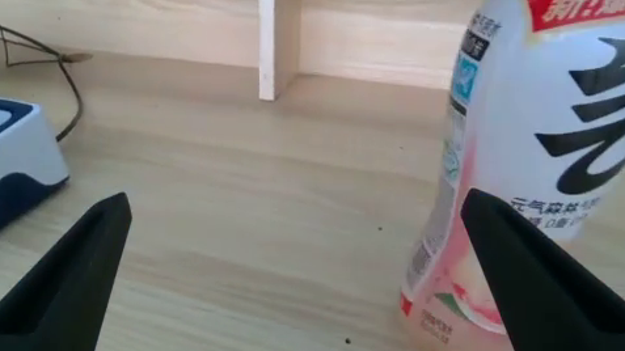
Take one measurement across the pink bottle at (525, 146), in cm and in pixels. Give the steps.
Actual size ≈ 6.3 cm
Edge pixels: (449, 96), (603, 197)
Size in pixels = √((603 - 449)² + (197 - 96)²) = 184 px
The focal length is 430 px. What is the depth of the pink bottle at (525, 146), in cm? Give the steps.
Distance = focal length × actual size / size in pixels = 430 × 6.3 / 184 = 14.7 cm
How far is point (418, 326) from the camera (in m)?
0.214
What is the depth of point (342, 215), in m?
0.324
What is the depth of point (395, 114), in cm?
45.9
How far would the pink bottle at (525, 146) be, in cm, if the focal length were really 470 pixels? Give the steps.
Distance = focal length × actual size / size in pixels = 470 × 6.3 / 184 = 16.1 cm
